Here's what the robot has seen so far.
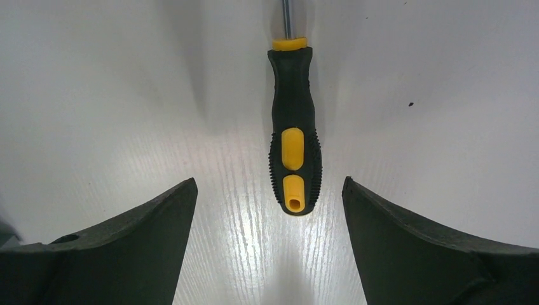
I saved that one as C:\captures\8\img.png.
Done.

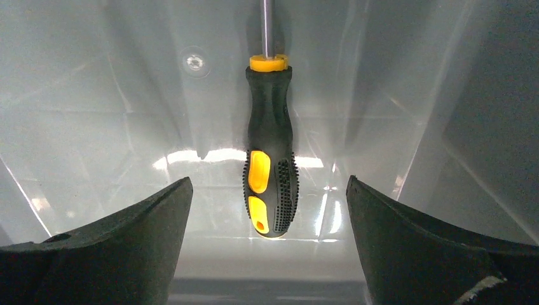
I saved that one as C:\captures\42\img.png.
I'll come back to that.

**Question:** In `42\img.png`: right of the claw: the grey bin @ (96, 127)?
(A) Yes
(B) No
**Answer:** B

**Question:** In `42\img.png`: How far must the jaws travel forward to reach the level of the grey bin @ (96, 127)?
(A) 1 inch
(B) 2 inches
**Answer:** A

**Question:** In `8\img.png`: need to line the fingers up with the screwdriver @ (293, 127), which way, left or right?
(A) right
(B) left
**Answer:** A

